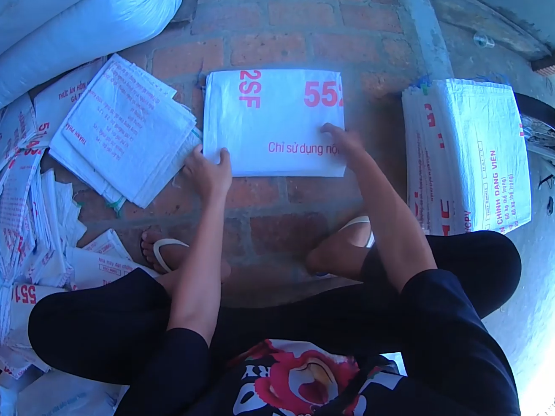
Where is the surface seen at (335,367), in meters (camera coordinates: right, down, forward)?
(0.092, 0.247, 0.341)

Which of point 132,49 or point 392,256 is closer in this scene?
point 392,256

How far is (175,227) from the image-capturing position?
64.0 cm

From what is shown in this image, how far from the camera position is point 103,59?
53.4 centimetres

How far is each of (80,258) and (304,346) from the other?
2.179 ft

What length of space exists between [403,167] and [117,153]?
780mm

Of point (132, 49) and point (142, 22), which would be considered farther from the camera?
point (132, 49)

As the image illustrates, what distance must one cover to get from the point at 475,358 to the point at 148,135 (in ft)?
2.459

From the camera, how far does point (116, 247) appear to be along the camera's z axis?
2.020ft

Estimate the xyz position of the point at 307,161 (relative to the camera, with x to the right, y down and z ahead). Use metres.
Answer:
(0.072, -0.111, 0.604)

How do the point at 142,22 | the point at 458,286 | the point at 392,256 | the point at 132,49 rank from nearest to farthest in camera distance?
1. the point at 458,286
2. the point at 392,256
3. the point at 142,22
4. the point at 132,49

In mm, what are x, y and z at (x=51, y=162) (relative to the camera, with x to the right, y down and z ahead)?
(-721, -148, 582)

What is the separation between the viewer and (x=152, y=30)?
0.451m

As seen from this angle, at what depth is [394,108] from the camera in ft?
2.086

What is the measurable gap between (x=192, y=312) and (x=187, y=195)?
34.7cm

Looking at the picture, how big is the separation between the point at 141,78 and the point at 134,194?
0.309m

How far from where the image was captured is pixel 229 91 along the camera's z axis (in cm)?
57.5

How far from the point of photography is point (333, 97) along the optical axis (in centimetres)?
58.4

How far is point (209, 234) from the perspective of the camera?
446 mm

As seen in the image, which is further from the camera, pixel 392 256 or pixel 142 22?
pixel 142 22

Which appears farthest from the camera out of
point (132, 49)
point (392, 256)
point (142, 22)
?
point (132, 49)

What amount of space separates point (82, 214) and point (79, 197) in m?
0.054

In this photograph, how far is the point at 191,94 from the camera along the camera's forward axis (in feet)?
1.976
